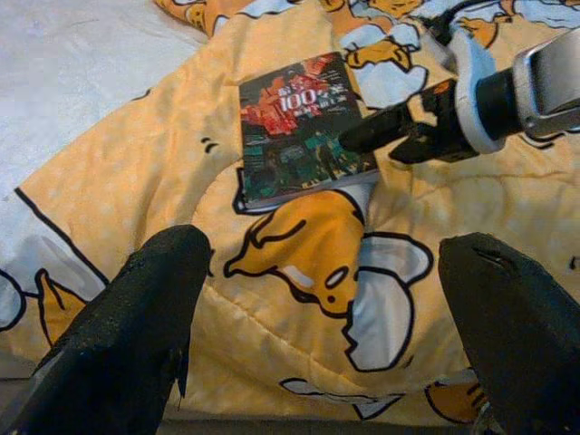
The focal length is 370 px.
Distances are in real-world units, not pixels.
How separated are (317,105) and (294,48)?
0.127 meters

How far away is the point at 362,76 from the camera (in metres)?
0.505

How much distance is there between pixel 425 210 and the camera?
1.234 ft

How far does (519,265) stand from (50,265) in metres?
0.433

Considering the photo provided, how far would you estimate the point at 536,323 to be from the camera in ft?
0.215

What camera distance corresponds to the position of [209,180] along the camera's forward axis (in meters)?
0.399

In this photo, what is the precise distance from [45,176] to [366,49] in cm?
45.6

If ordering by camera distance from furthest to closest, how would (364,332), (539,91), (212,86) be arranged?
(212,86) > (364,332) > (539,91)

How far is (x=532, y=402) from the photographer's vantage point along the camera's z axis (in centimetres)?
6.6

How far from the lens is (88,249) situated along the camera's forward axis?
1.234 ft

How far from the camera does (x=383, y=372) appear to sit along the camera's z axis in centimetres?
35.6

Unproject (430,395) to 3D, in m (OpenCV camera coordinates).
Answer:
(0.196, 0.253, 0.535)

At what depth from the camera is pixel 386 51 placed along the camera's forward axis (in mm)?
543

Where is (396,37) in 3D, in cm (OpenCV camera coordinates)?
(15.7, -27.7, 56.4)

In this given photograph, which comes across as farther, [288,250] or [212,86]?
[212,86]

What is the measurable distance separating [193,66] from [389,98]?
0.896 feet

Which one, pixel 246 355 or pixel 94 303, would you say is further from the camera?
pixel 246 355

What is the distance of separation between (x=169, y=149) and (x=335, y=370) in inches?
11.56

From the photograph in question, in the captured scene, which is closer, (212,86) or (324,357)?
(324,357)

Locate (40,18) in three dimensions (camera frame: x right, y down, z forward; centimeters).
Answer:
(-57.4, -45.7, 84.3)

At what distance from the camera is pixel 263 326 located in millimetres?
384

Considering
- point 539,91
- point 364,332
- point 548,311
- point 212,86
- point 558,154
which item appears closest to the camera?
point 548,311

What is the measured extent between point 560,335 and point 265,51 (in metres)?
0.524
